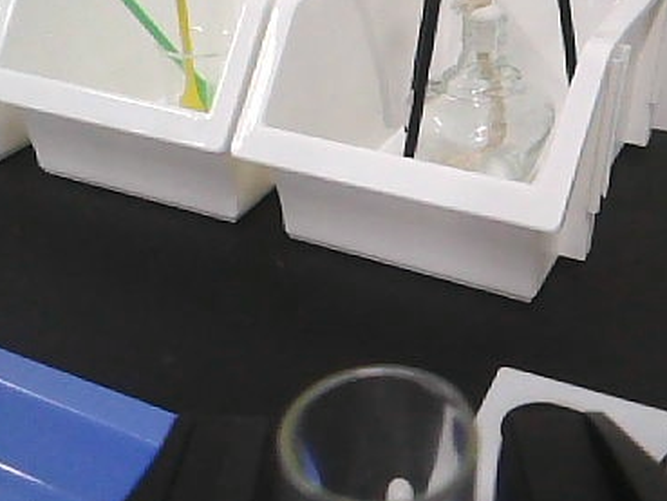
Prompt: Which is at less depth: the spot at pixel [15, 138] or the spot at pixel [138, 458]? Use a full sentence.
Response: Between the spot at pixel [138, 458] and the spot at pixel [15, 138], the nearer to the camera turns out to be the spot at pixel [138, 458].

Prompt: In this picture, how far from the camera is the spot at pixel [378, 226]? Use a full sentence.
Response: In camera coordinates, the spot at pixel [378, 226] has a depth of 16.1 inches.

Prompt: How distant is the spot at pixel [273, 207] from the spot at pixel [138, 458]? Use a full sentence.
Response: The direct distance between the spot at pixel [138, 458] and the spot at pixel [273, 207] works out to 8.1 inches.

